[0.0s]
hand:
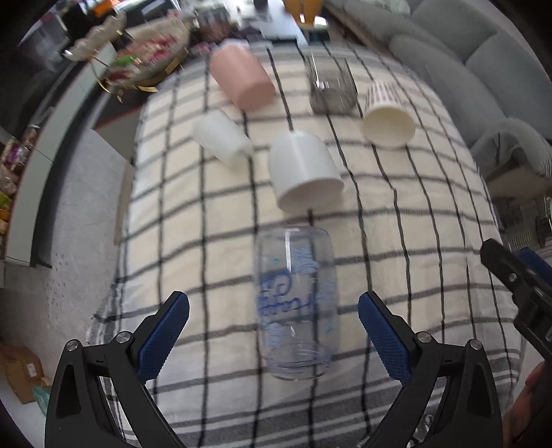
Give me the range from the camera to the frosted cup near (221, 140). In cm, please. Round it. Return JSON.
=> {"value_cm": 21}
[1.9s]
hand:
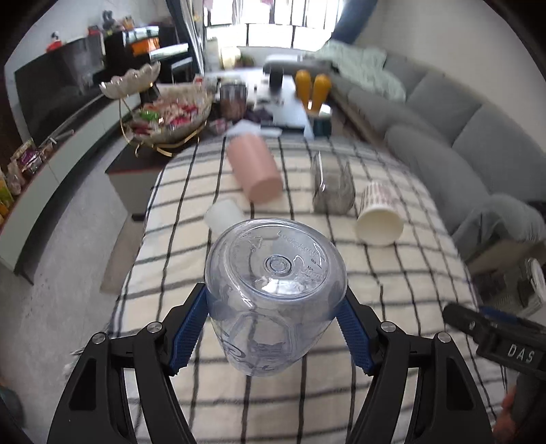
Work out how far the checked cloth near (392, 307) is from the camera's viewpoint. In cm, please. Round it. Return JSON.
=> {"value_cm": 24}
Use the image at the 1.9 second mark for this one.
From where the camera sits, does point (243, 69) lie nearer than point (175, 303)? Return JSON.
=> {"value": false}
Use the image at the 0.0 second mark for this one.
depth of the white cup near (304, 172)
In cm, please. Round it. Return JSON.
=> {"value_cm": 17}
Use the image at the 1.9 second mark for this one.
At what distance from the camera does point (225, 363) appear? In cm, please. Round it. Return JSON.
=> {"value_cm": 19}
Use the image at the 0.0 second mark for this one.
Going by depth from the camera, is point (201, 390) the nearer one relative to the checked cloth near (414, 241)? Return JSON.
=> {"value": true}
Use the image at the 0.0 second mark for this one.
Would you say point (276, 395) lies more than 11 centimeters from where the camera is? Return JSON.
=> {"value": true}
